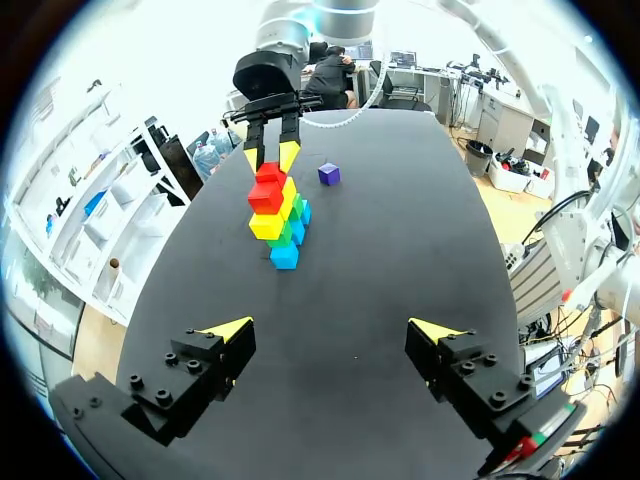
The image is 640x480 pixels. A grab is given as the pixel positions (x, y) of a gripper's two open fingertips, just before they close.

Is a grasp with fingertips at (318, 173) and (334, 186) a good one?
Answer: Yes

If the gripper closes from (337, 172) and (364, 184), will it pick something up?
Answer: No

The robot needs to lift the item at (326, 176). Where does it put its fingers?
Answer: [[314, 175], [344, 182]]

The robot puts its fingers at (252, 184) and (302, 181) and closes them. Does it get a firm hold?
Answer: Yes

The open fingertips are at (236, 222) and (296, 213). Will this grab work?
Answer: Yes

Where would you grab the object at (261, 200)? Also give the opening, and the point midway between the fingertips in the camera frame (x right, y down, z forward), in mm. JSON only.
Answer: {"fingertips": [[247, 193], [297, 191]], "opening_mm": 76, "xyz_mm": [-77, -69, 264]}

